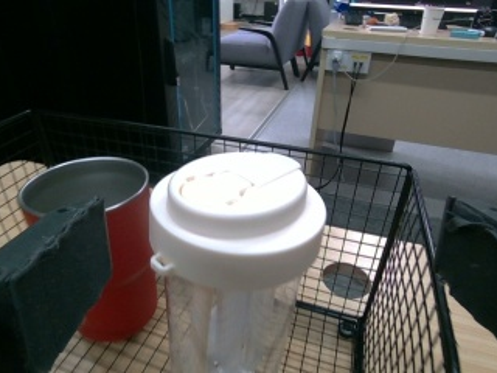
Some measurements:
> How far should the jaws open to grab the lid located at 238,210? Use a full sentence.
Side to side, the width of the lid located at 238,210 is about 77 mm.
> When you look at this photo, can you tell me which of the two, the lid located at 238,210 or the red cup located at 109,177, is positioned farther away from the camera that took it? Use a full sentence.
As for the lid located at 238,210 and the red cup located at 109,177, the farther away is the red cup.
